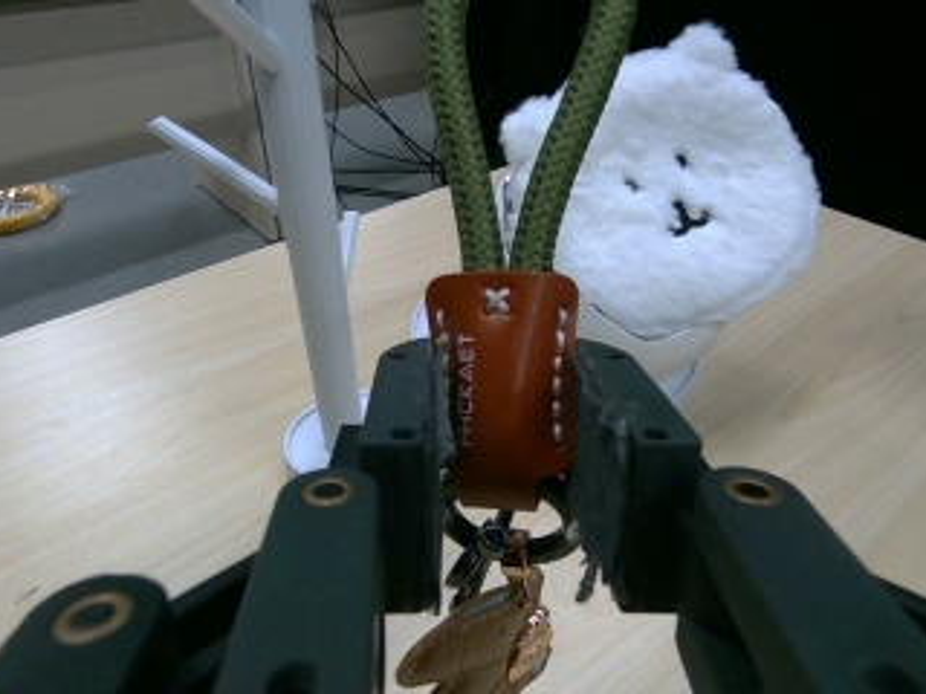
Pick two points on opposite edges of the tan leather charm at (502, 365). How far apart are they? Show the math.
True size ≈ 3.6 cm
Opposite edges: (502, 273), (502, 507)
Size in pixels = 507 − 273 = 234 px
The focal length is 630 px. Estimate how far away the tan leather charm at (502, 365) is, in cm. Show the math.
Depth = focal length × true size ÷ size in pixels = 630 × 3.6 ÷ 234 = 9.7 cm
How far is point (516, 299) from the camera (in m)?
0.10
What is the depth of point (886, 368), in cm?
36.9
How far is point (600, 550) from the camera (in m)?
0.08
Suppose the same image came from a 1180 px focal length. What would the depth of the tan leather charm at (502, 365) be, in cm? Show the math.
Depth = focal length × true size ÷ size in pixels = 1180 × 3.6 ÷ 234 = 18.2 cm
